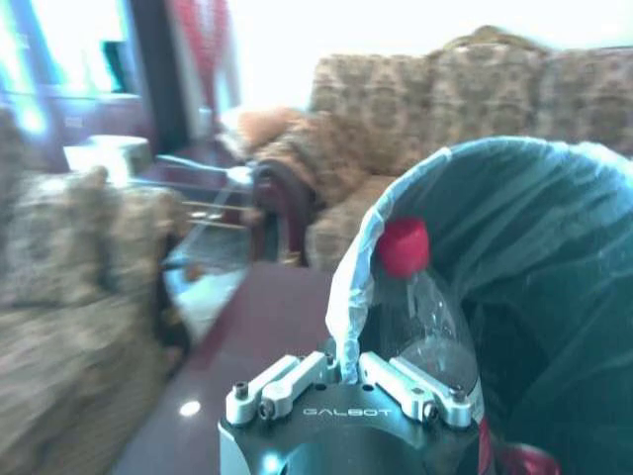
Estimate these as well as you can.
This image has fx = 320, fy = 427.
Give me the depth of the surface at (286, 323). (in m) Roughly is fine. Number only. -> 1.0
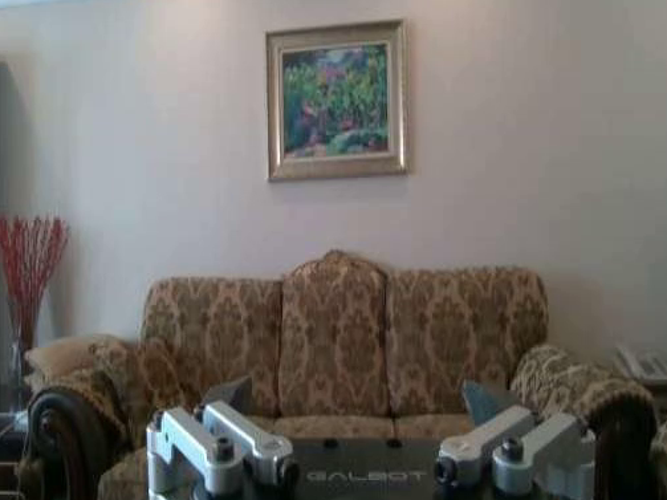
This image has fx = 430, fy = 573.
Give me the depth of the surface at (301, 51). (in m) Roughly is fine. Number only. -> 2.5
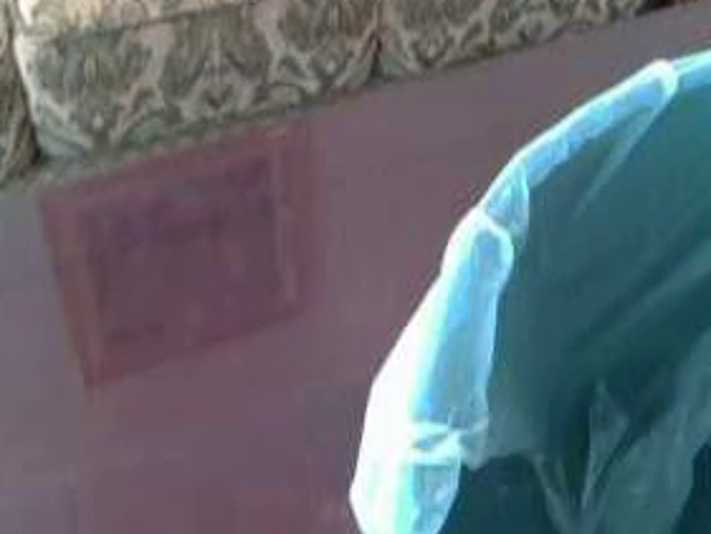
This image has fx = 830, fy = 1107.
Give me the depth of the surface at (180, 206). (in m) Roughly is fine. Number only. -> 0.9
